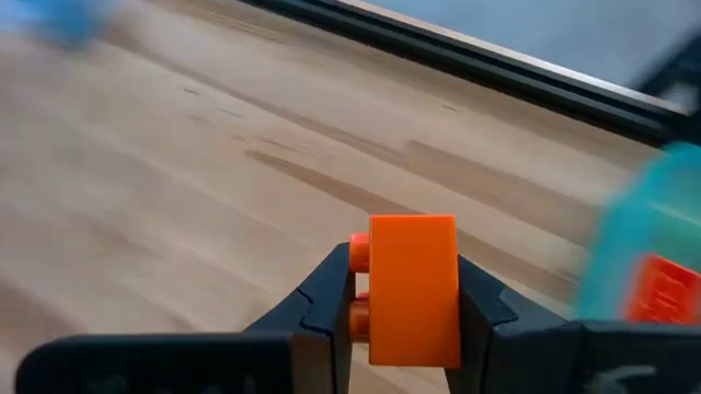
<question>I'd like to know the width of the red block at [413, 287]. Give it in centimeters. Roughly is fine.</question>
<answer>2 cm.</answer>
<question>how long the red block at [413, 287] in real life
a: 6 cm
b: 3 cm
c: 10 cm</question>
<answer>b</answer>
